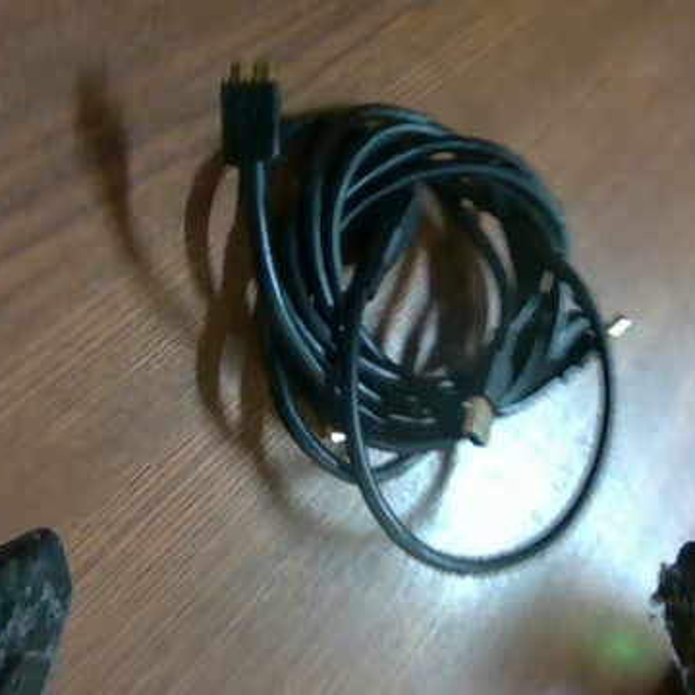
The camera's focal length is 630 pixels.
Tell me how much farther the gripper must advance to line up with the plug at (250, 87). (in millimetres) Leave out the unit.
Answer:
107
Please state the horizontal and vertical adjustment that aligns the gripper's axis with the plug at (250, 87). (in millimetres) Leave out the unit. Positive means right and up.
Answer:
-34, 61
